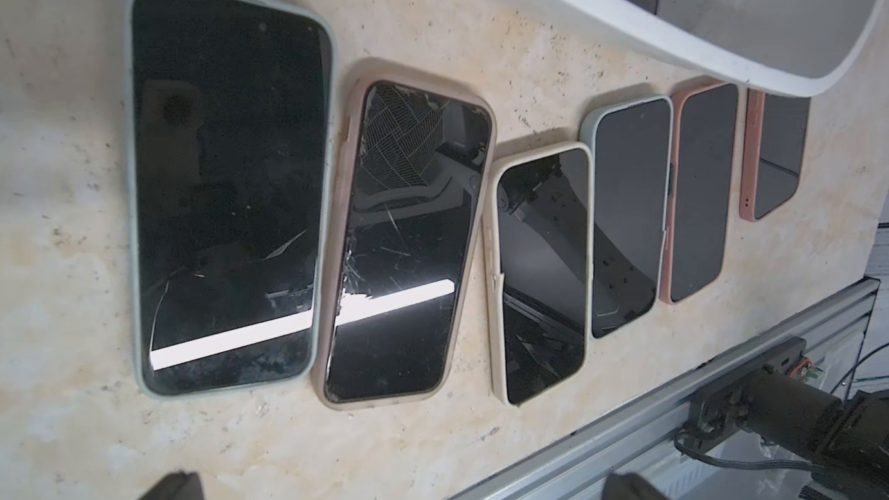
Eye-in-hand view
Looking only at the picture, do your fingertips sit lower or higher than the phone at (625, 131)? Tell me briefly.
In the picture, the fingertips appear lower than the phone at (625, 131).

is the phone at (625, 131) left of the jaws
no

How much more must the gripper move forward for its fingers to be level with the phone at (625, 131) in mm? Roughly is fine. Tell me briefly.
Something like 201 mm.

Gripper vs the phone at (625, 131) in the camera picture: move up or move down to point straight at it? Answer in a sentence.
It has to go up to point at the phone at (625, 131).

